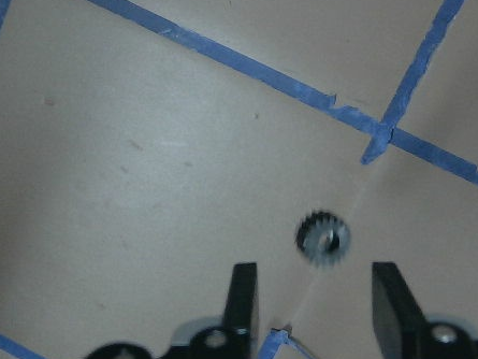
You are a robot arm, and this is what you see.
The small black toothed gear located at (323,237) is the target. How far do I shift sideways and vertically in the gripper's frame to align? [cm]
right by 1.6 cm / down by 3.2 cm

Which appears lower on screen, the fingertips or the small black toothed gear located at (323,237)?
the fingertips

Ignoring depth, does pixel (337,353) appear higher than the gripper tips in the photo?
no

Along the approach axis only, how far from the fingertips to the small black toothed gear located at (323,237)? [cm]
13.6 cm

